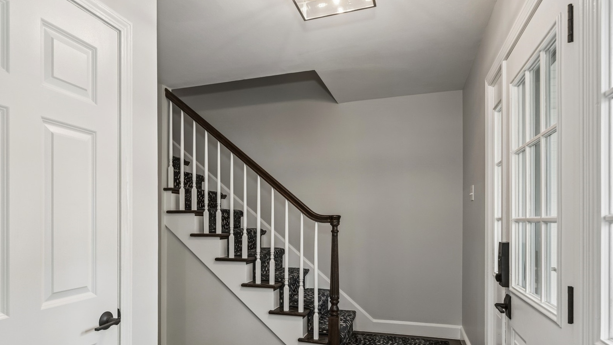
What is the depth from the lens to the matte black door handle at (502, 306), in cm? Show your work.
Edge pixels: (507, 293), (507, 318)
Actual span across the view ≈ 11.3 cm
Span in pixels = 318 - 293 = 25 px
Focal length ≈ 360 px
Depth = focal length · actual span / span in pixels = 360 · 11.3 / 25 = 162.7 cm
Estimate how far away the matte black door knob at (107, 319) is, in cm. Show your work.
Edge pixels: (95, 328), (119, 323)
Actual span across the view ≈ 9.2 cm
Span in pixels = √((119 - 95)² + (328 - 323)²) = 25 px
Depth = focal length · actual span / span in pixels = 360 · 9.2 / 25 = 132.5 cm
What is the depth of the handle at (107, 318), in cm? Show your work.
Edge pixels: (95, 328), (119, 323)
Actual span across the view ≈ 9.2 cm
Span in pixels = √((119 - 95)² + (328 - 323)²) = 25 px
Depth = focal length · actual span / span in pixels = 360 · 9.2 / 25 = 132.5 cm
